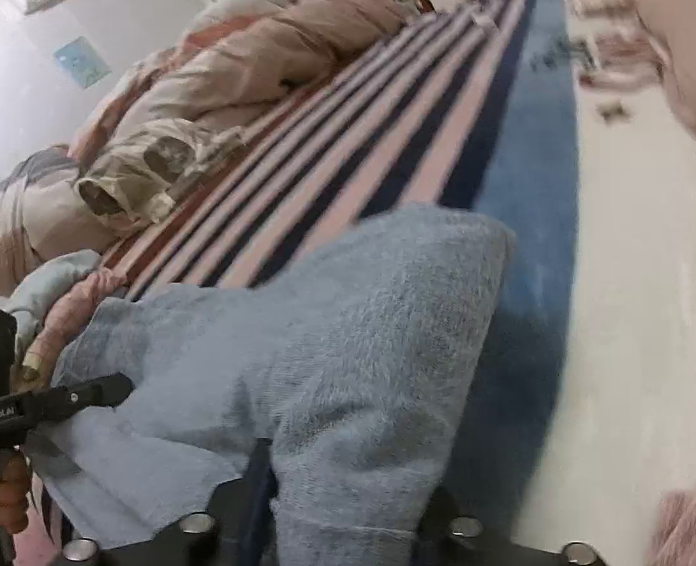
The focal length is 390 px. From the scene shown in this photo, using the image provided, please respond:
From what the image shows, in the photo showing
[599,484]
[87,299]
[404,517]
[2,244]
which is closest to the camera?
[404,517]

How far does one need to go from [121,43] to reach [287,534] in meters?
3.334

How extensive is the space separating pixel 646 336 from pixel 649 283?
0.030 meters

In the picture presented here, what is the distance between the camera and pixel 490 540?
65 mm

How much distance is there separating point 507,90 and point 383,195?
0.657 feet

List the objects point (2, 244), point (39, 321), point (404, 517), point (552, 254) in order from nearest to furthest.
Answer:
point (404, 517), point (552, 254), point (39, 321), point (2, 244)

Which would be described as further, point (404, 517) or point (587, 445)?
point (587, 445)

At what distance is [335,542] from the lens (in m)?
0.069

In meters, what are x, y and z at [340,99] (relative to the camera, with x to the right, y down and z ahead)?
(-0.009, -0.305, 0.603)

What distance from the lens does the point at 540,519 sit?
0.336 feet

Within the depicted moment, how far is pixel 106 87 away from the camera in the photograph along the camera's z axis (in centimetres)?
217.9

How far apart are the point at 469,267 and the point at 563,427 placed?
7.1 cm

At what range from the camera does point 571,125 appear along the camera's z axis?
0.257 meters

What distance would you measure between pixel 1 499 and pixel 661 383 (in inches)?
14.36

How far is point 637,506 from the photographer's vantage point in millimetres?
87

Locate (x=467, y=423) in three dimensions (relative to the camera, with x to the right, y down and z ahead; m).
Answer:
(0.048, 0.053, 0.142)

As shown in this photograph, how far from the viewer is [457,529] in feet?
0.227

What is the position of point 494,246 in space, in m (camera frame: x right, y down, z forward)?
(0.046, -0.013, 0.120)

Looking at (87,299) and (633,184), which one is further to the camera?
(87,299)

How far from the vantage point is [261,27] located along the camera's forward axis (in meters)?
0.714

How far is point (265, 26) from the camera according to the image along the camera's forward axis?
714 millimetres

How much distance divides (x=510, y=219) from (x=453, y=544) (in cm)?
18.9
